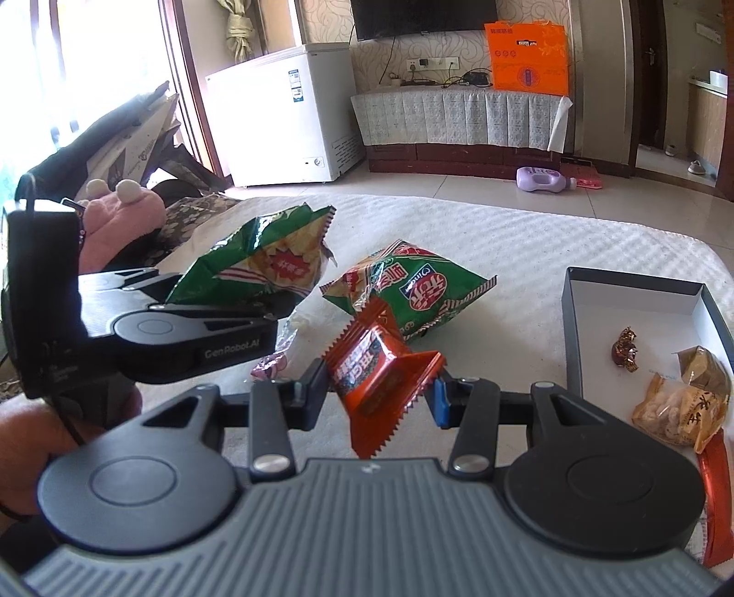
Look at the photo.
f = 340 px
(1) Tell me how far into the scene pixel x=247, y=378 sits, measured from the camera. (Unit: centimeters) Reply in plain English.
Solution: Somewhere near 29.2cm.
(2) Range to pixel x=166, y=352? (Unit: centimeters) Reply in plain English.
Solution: Approximately 13.0cm.
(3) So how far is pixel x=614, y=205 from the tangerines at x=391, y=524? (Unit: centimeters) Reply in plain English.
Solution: I can't find the tangerines in this picture.
